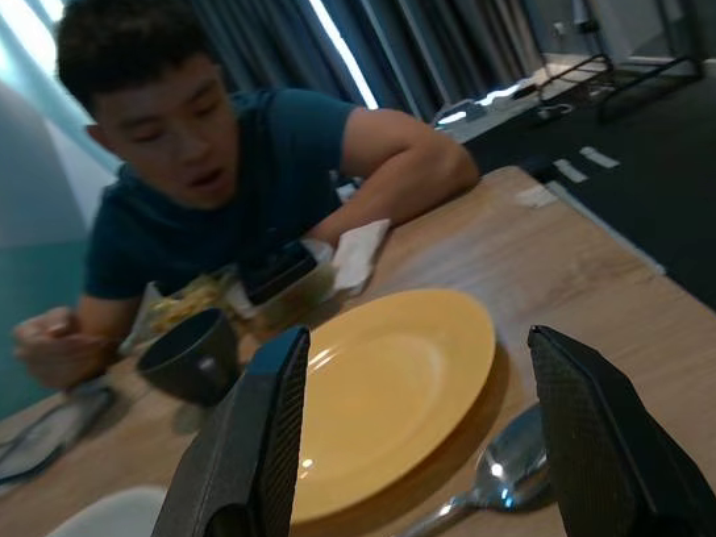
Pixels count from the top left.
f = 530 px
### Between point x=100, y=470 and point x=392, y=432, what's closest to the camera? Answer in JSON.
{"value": "point x=392, y=432"}

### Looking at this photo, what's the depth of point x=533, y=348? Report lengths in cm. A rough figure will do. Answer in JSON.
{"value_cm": 11}

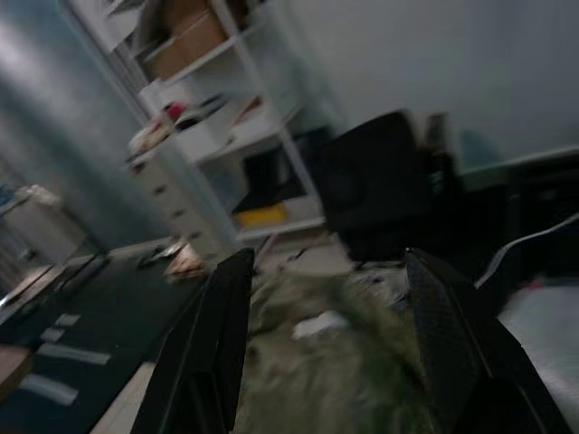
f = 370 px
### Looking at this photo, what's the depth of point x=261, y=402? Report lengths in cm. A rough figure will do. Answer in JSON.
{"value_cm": 63}

